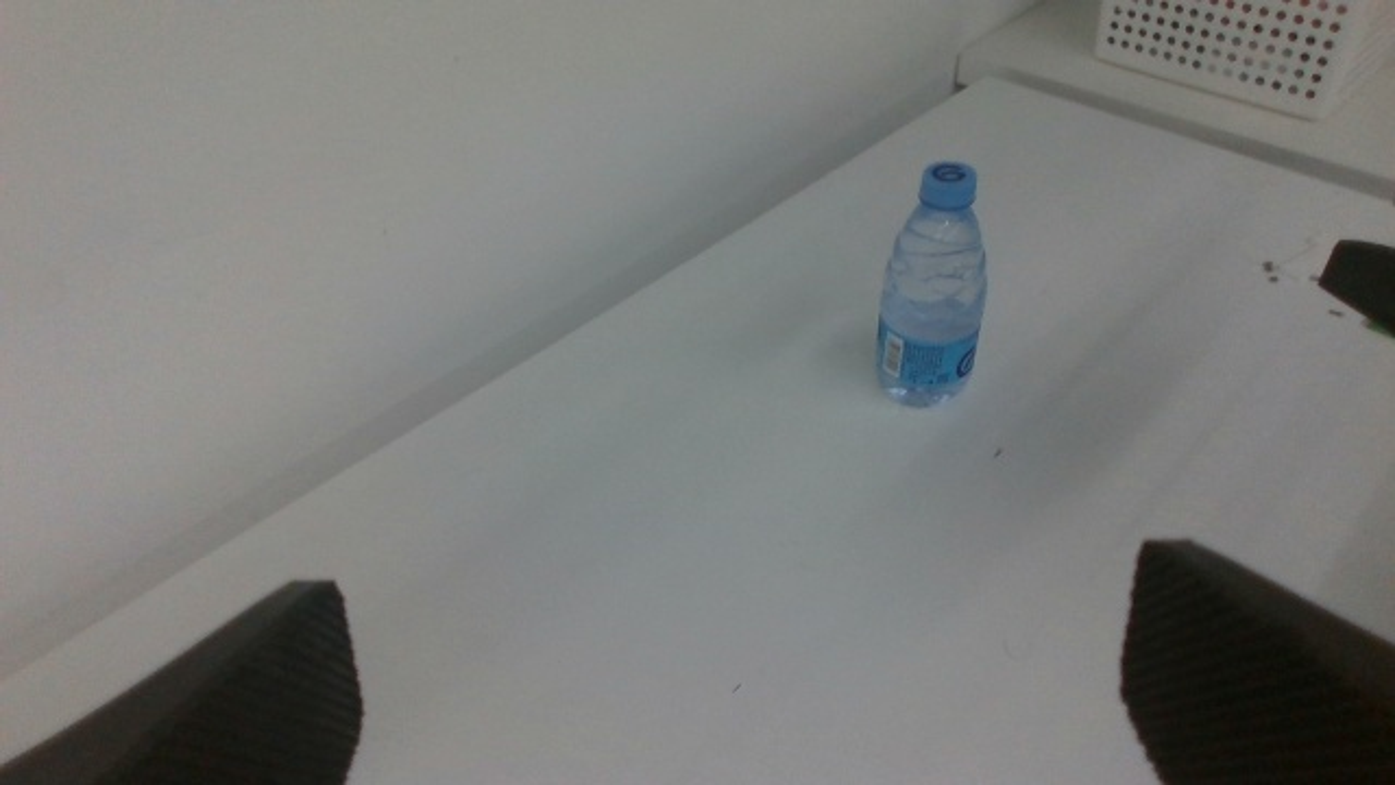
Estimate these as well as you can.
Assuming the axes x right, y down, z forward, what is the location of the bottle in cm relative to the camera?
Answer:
[13.8, -6.9, 59.9]
